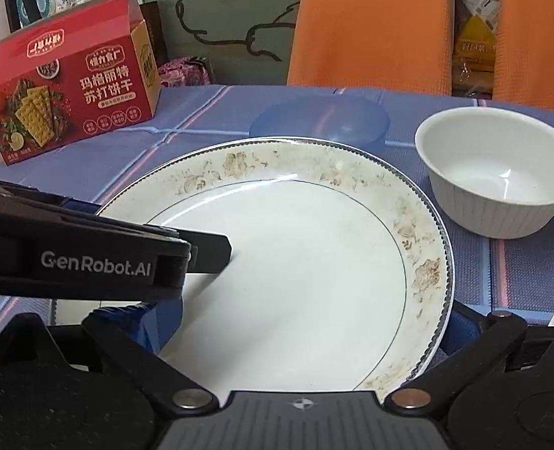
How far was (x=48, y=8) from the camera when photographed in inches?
67.09

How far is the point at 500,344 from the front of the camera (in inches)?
2.81

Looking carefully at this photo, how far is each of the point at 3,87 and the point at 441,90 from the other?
0.761 meters

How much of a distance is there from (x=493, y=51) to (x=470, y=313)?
1127 millimetres

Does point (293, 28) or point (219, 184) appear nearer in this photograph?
point (219, 184)

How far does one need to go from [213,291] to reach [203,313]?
11 mm

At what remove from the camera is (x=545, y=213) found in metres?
0.168

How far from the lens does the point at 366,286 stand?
0.146 meters

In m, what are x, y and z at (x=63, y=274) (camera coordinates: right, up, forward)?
(-0.054, -0.013, 0.084)

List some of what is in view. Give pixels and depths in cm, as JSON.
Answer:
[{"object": "red box", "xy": [70, 81], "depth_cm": 37.1}, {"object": "white bowl", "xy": [500, 177], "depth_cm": 23.9}]

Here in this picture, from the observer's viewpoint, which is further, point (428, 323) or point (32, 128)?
point (32, 128)

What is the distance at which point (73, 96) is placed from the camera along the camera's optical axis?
383 millimetres

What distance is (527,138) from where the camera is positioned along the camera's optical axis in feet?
0.730

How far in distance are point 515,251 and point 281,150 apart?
155mm

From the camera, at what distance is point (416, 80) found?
70.0cm

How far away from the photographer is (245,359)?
138mm

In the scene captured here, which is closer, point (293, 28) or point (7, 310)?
point (7, 310)

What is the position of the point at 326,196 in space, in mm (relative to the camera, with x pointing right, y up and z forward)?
(24, 14, 182)
